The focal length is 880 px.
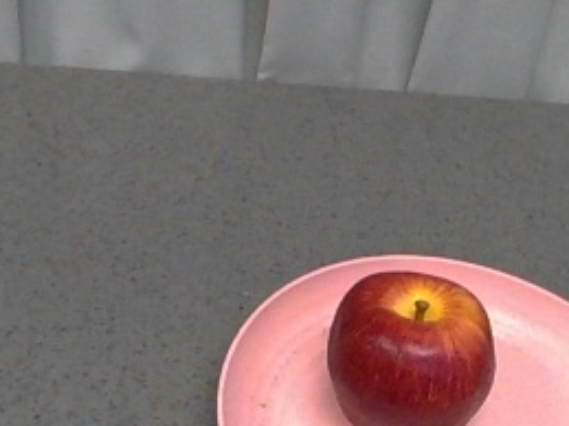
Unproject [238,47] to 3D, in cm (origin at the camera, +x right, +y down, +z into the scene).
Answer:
(-3.9, -13.9, 72.5)

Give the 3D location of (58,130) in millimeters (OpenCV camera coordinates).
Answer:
(-172, -63, 653)

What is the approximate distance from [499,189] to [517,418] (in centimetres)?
22.2

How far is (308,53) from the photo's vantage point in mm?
726

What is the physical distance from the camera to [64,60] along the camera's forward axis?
0.743m

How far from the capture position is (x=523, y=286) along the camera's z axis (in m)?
0.515

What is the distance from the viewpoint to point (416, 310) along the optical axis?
418 mm

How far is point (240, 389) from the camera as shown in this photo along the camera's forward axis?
1.447ft

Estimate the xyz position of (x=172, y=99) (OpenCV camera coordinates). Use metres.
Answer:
(-0.092, -0.092, 0.705)

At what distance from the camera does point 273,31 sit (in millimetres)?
709

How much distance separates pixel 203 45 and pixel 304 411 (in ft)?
1.231

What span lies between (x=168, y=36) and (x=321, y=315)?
330mm

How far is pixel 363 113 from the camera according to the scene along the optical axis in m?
0.717

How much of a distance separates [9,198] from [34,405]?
0.603 feet

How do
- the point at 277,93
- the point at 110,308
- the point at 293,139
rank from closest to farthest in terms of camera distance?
the point at 110,308 → the point at 293,139 → the point at 277,93

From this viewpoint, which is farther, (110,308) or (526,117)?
(526,117)

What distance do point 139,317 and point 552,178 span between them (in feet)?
1.107

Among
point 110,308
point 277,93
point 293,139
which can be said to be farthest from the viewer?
point 277,93

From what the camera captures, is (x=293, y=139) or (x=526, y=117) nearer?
(x=293, y=139)

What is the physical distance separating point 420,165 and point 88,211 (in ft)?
0.814

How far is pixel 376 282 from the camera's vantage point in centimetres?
43.8

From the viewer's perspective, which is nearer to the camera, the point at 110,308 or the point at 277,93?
the point at 110,308

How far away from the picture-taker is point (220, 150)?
0.652 metres
